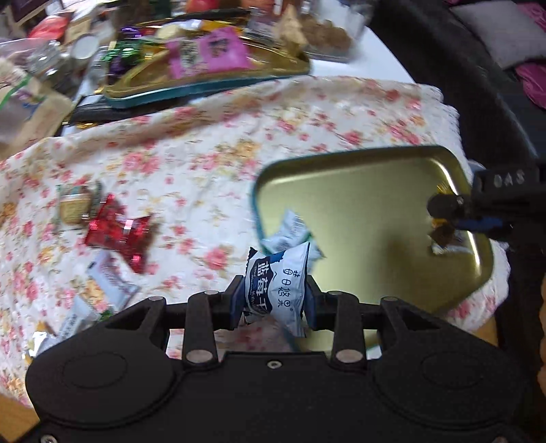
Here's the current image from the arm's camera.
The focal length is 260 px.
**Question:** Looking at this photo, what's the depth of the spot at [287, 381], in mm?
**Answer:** 52 mm

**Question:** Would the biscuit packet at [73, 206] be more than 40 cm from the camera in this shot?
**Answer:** No

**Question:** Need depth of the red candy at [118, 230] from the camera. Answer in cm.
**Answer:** 21.4 cm

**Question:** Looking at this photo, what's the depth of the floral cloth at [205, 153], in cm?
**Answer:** 29.0 cm

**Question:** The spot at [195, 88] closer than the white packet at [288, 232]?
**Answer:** No

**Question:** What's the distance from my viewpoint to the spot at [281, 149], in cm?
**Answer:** 30.2 cm

